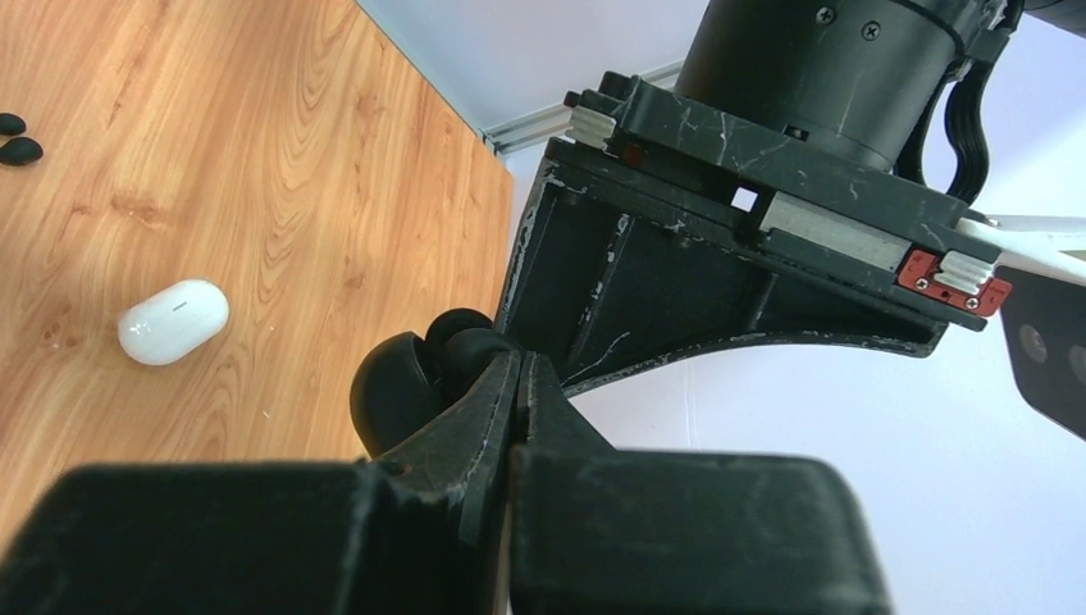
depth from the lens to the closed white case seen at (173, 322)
334 millimeters from the camera.
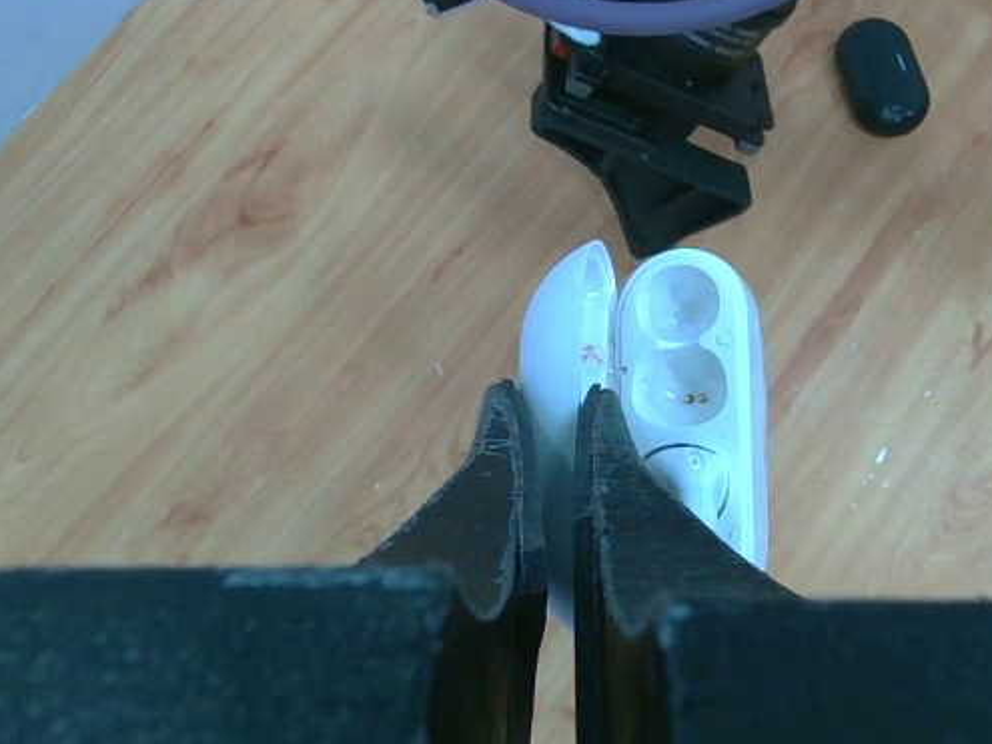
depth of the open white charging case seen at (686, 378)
135 millimeters from the camera.
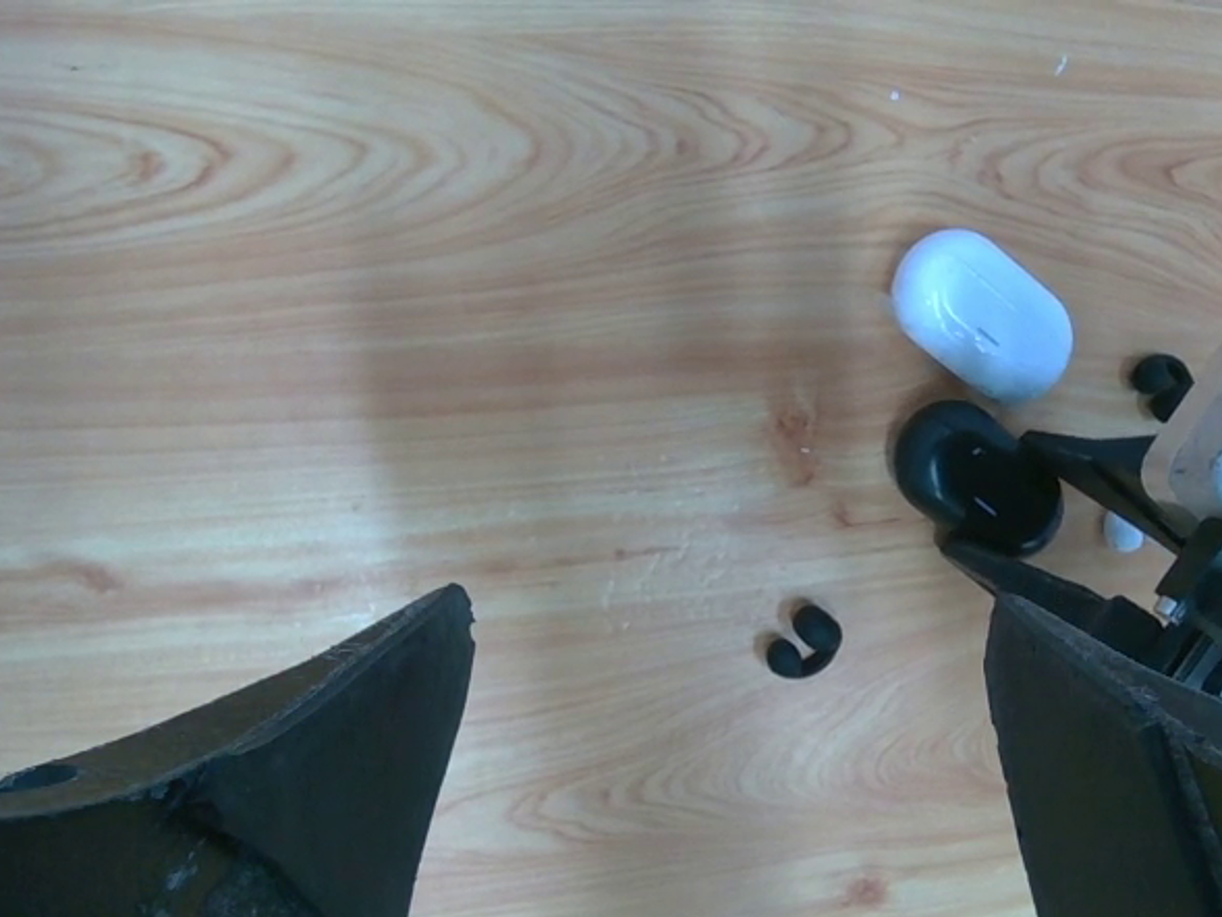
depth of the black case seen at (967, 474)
296 millimeters from the camera.
